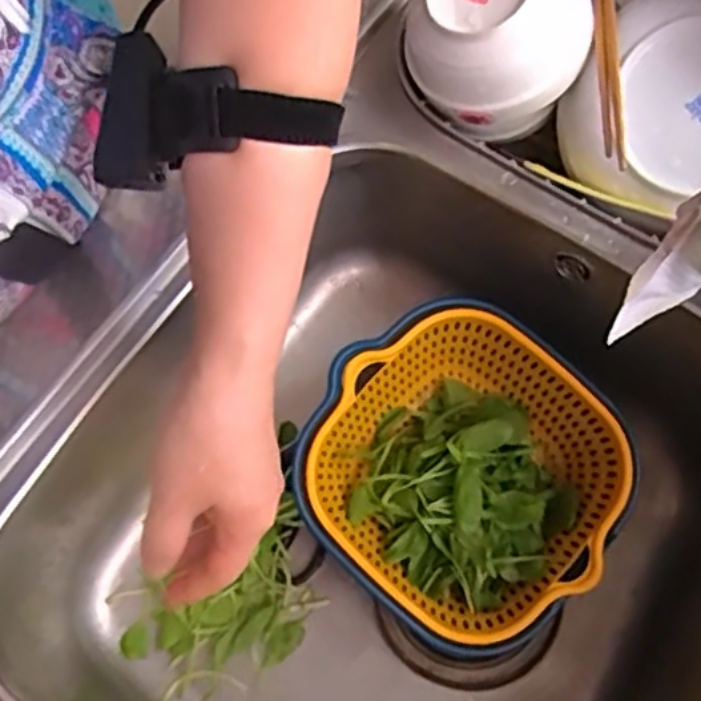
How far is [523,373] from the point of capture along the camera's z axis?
610 mm

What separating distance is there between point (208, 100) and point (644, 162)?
0.31m

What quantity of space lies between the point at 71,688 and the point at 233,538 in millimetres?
253

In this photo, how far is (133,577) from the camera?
0.60m

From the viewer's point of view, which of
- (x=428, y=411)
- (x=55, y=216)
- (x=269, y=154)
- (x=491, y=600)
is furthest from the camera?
(x=428, y=411)

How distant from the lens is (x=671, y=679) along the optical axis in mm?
590

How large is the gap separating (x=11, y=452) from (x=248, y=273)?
22.4 centimetres

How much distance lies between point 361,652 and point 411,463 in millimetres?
148

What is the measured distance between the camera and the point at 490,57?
1.613ft

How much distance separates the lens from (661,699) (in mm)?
588

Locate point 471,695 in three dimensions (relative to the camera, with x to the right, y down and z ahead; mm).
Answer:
(90, 253, 597)

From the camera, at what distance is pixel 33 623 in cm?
57.2

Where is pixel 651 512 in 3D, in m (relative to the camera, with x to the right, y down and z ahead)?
(0.235, 0.127, 0.620)

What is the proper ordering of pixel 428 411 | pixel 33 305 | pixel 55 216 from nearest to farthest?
1. pixel 55 216
2. pixel 33 305
3. pixel 428 411

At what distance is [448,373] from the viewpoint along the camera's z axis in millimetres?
650

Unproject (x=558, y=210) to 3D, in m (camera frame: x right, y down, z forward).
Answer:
(0.139, -0.093, 0.518)

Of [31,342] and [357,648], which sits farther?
[357,648]

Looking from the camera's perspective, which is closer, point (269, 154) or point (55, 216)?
point (269, 154)

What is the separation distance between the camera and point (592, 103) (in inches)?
20.22

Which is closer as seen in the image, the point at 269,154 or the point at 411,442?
the point at 269,154

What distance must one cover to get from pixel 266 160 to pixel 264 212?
0.02 meters

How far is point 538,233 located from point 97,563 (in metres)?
0.40

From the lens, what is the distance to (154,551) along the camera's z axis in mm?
391
